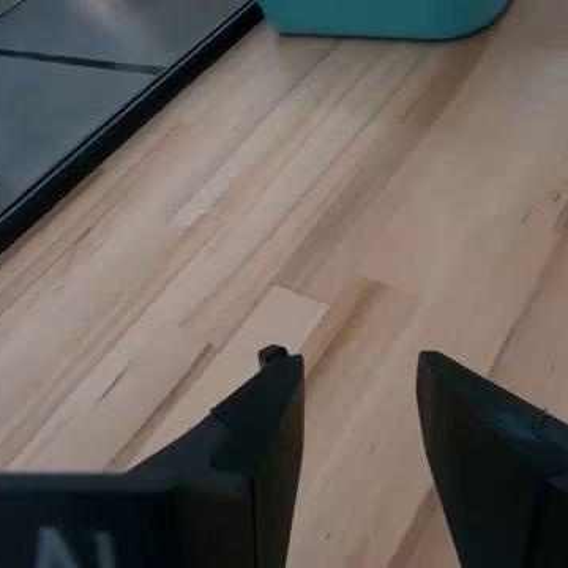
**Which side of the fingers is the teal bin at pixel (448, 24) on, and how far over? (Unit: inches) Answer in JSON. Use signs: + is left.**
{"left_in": -3.8}

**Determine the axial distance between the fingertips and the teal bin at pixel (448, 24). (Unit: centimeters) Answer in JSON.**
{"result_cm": 38.6}

